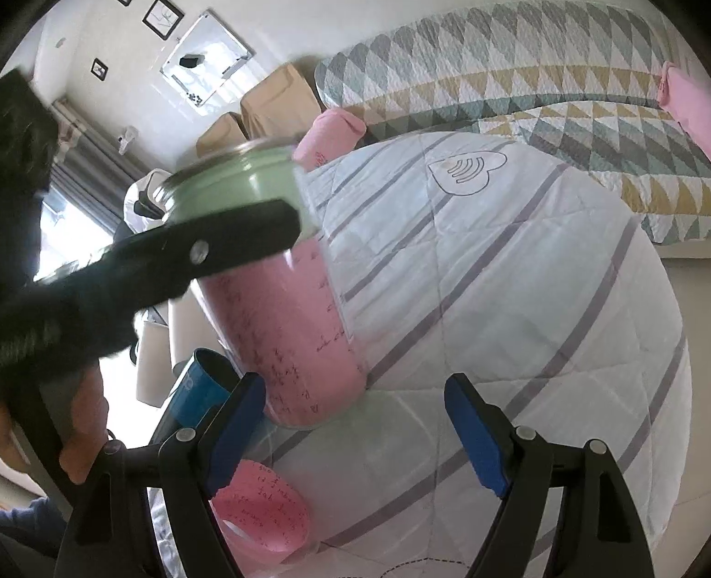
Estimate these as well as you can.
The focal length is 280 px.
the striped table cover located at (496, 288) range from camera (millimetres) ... 137
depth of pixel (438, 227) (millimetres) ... 182
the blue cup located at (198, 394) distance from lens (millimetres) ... 144
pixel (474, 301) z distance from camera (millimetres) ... 140
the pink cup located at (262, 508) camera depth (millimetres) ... 104
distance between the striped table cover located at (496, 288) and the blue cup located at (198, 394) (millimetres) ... 181
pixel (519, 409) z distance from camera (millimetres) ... 100
